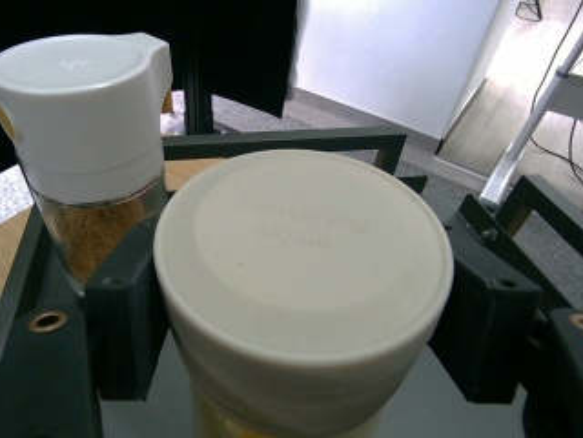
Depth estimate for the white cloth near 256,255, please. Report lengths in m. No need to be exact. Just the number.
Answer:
can't see any white cloth
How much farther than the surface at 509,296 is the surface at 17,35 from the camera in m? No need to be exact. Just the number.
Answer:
0.78
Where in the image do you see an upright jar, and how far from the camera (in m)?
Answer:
305,274, 0.07 m
